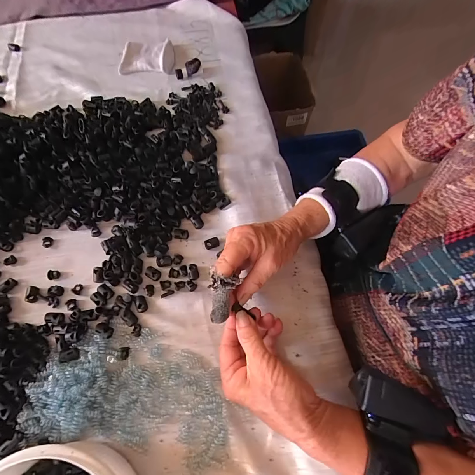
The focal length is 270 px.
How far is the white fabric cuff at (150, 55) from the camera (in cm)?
47.4
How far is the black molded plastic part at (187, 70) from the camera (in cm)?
45.7
